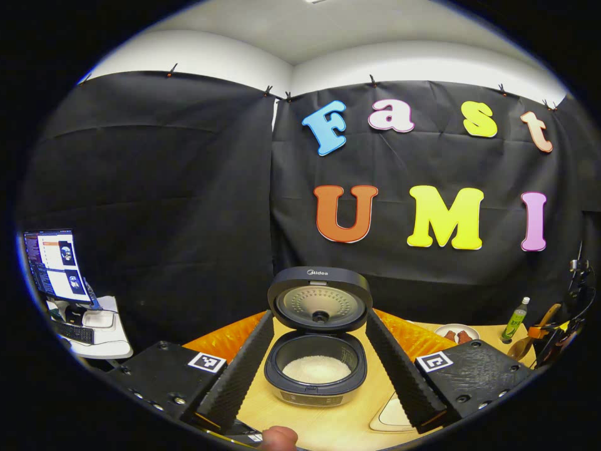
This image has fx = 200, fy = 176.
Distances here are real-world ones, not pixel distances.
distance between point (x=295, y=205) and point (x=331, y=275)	75.8 cm
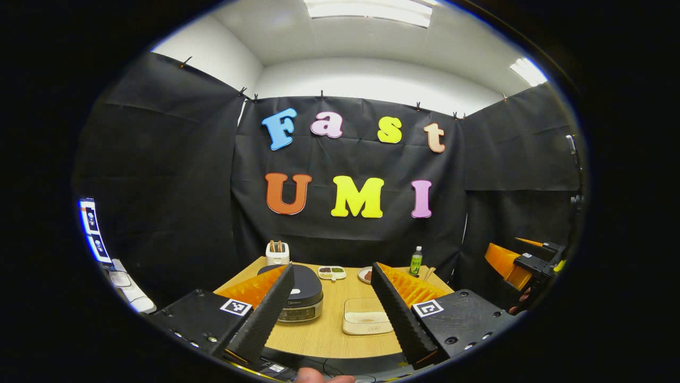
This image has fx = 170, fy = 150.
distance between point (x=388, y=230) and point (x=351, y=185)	40.8 cm
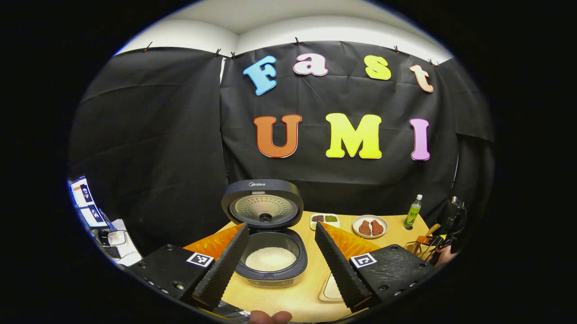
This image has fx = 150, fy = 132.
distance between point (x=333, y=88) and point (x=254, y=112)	54.7 cm
